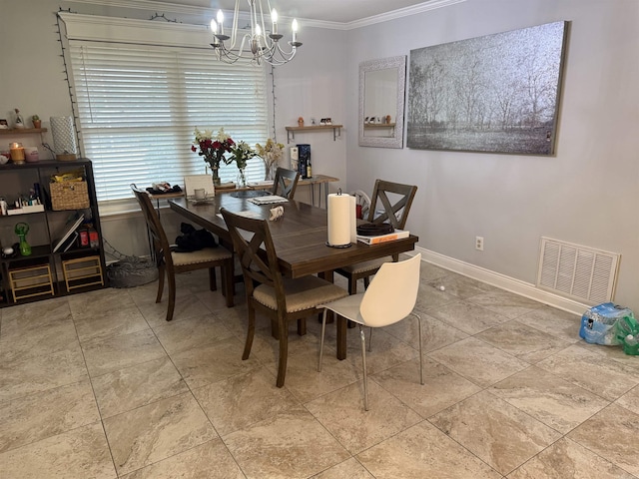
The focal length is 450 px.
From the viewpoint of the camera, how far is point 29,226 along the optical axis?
379cm

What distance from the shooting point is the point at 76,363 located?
8.81 feet

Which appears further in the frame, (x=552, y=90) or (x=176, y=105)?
(x=176, y=105)

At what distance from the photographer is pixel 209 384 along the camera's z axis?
2439mm

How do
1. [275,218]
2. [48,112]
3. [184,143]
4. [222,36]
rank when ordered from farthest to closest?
[184,143] > [48,112] > [275,218] > [222,36]

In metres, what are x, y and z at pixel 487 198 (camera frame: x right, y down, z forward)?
(1.42, -0.35, 3.75)

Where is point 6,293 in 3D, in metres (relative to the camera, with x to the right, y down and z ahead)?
(-2.46, 0.43, 3.50)

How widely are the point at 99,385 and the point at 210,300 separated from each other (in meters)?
1.21

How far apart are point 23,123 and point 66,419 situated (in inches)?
101

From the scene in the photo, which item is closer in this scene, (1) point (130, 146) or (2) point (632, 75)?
(2) point (632, 75)

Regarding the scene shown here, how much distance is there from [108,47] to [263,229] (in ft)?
9.24

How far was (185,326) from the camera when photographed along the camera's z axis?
10.3 ft

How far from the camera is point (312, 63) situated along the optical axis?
488 cm

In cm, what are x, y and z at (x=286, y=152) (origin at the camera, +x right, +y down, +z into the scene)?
(-37, -97, 493)

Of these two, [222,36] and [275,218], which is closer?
[222,36]

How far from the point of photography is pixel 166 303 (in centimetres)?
353

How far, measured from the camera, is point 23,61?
11.7 feet

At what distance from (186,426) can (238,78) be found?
3515mm

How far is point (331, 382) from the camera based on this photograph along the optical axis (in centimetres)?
243

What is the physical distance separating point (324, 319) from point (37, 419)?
150 cm

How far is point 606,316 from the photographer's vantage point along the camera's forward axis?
274cm

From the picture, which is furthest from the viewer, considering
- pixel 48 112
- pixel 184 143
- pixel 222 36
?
pixel 184 143

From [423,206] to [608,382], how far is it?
2.35 metres
